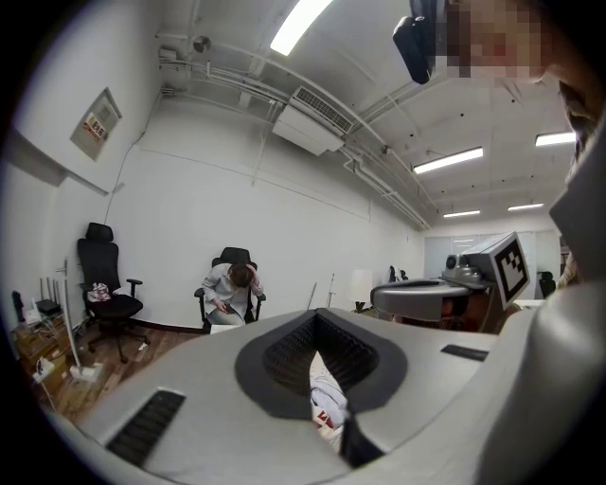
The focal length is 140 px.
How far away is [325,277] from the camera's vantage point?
2338mm

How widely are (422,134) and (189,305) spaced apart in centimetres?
442.5

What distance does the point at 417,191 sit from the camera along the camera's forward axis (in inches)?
147.53

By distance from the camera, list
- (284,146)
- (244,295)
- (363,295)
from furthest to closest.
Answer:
(284,146), (244,295), (363,295)

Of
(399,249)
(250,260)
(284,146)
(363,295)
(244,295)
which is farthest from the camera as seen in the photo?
(399,249)

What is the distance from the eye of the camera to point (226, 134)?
149.9cm

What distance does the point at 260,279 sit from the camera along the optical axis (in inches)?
68.89

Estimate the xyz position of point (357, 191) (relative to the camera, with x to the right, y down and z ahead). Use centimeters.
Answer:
(100.7, -101.5, 300.1)

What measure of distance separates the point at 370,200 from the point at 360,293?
3080 mm

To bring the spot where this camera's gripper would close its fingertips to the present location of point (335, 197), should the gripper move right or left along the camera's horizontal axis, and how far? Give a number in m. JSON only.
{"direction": "right", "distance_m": 0.439}

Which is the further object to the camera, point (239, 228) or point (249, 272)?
point (239, 228)

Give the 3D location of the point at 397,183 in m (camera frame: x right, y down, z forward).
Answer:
(2.334, -1.491, 3.440)

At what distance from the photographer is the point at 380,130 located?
2.09 meters

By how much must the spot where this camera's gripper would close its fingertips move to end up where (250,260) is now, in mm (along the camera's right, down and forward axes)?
(-711, 214, 1439)

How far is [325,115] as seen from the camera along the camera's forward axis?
142.6 centimetres

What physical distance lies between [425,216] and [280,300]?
586.8cm

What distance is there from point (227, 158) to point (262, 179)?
0.54 meters

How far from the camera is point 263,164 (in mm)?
1823

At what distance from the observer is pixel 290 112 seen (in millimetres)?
1379

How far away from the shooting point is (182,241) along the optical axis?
4.083 ft

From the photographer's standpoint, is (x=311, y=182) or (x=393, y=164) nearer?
(x=311, y=182)

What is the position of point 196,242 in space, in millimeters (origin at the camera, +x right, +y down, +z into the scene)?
(-1283, 59, 1336)

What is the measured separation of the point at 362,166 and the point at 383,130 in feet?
2.96

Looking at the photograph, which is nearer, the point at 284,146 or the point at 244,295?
the point at 244,295

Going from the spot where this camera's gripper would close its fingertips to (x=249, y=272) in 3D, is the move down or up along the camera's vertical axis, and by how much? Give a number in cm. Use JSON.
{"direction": "down", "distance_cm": 23.4}

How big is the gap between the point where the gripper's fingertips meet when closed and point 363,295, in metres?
0.69

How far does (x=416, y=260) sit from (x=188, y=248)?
6721 millimetres
